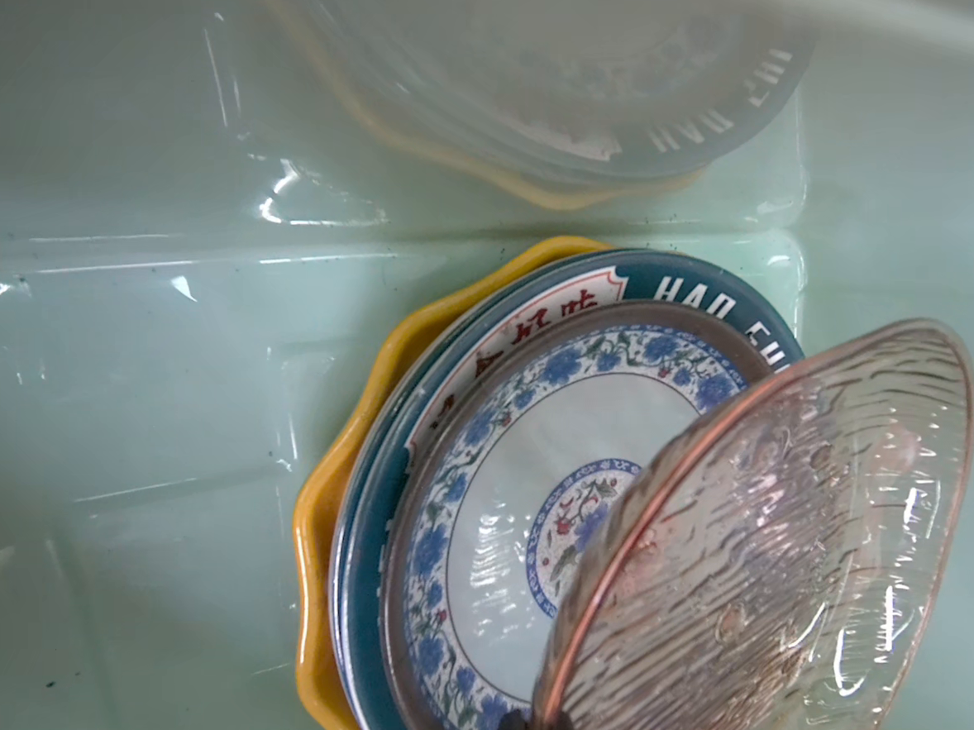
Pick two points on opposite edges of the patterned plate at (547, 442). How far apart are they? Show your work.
Real size ≈ 13.0 cm
Opposite edges: (395, 694), (675, 305)
Apparent size = √((675 - 395)² + (694 - 305)²) = 479 px
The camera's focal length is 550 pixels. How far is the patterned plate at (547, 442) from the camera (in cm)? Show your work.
Distance = focal length × real size / apparent size = 550 × 13.0 / 479 = 14.9 cm
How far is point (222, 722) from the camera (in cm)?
17.0
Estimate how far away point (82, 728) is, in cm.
15.2
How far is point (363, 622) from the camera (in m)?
0.14
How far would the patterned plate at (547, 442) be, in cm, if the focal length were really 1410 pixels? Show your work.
Distance = focal length × real size / apparent size = 1410 × 13.0 / 479 = 38.3 cm
